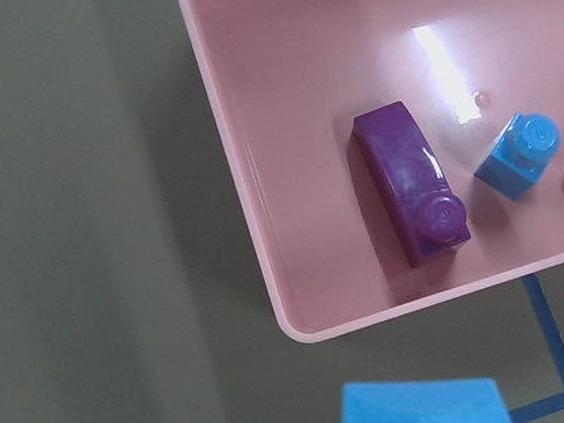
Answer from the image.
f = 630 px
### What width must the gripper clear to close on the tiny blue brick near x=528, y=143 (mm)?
I'd say 32 mm.

